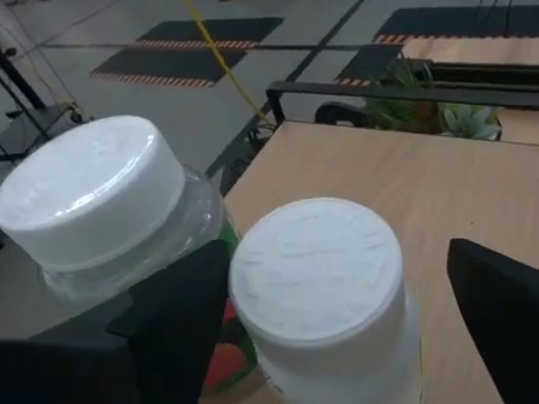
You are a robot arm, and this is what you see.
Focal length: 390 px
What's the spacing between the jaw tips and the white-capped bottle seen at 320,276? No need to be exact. The straight-line distance between the gripper tips and the white-capped bottle seen at 320,276 is 2 centimetres.
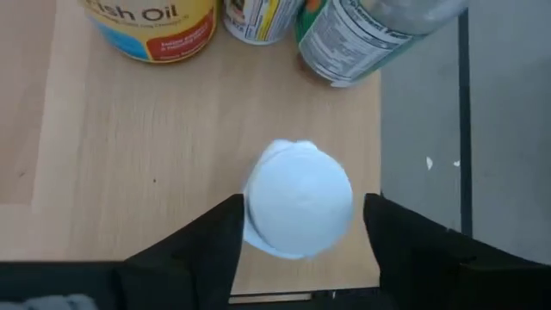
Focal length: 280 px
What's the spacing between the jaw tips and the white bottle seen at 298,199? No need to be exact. The straight-line distance between the gripper tips and the white bottle seen at 298,199 is 1 centimetre.
